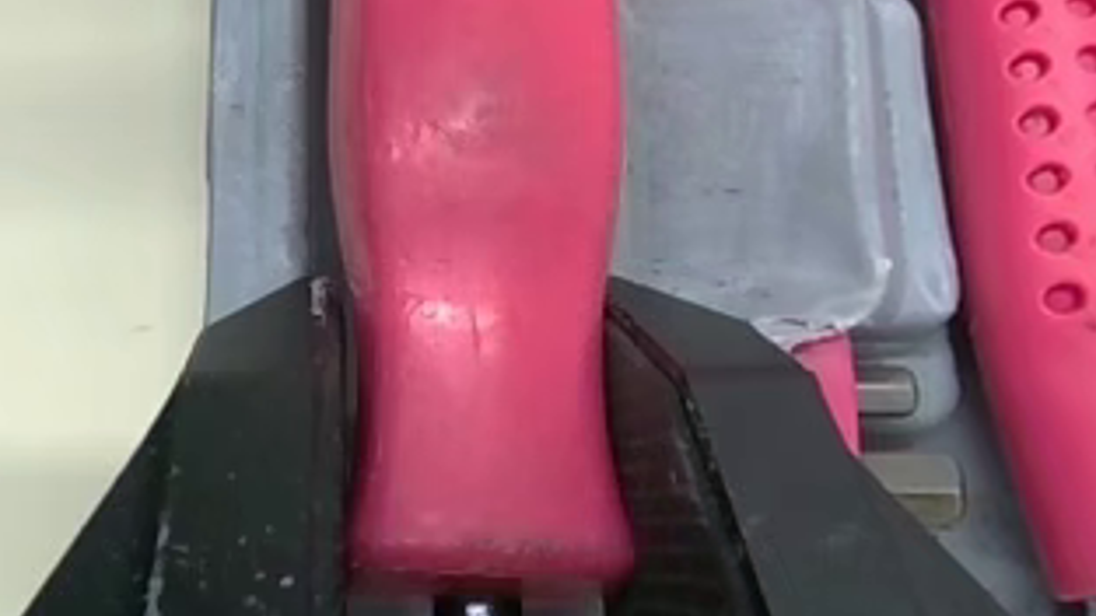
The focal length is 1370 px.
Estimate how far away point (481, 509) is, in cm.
8.1
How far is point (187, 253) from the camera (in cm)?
13.1
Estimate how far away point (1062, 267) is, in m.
0.103
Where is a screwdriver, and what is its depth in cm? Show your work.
Position in the image: (474, 19)
Edges: (347, 282), (603, 274)
Span in pixels = √((603 - 347)² + (282 - 274)²) = 256 px
Real span ≈ 1.7 cm
Distance from the camera = focal length · real span / span in pixels = 1370 · 1.7 / 256 = 9.1 cm
